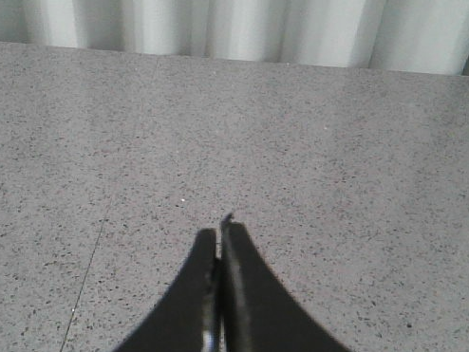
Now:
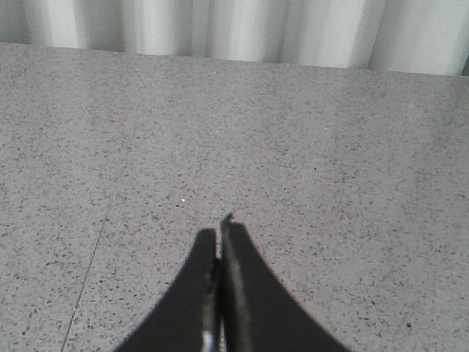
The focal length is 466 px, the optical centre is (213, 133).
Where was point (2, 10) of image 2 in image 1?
[1, 10]
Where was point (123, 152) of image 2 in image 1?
[123, 152]
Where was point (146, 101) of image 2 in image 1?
[146, 101]
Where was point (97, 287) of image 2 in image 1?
[96, 288]
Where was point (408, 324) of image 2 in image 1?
[409, 325]
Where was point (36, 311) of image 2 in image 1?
[35, 312]
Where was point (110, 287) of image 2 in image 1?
[109, 288]
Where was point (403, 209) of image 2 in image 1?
[403, 209]
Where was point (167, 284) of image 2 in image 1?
[167, 284]
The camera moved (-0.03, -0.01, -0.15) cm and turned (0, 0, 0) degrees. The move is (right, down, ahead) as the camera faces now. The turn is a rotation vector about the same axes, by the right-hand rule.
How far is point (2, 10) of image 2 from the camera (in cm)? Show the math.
In image 1: (1, 10)
Lens distortion: small
Without the rotation = (1, 10) rotated by (0, 0, 0) degrees = (1, 10)
Shift in x = 1 - 2 = -1 px, too small to triangulate
Depth: about 67.7 cm
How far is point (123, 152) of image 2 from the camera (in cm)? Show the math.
In image 1: (123, 152)
Lens distortion: small
Without the rotation = (123, 152) rotated by (0, 0, 0) degrees = (123, 152)
Shift in x = 123 - 123 = 0 px, too small to triangulate
Depth: about 48.2 cm
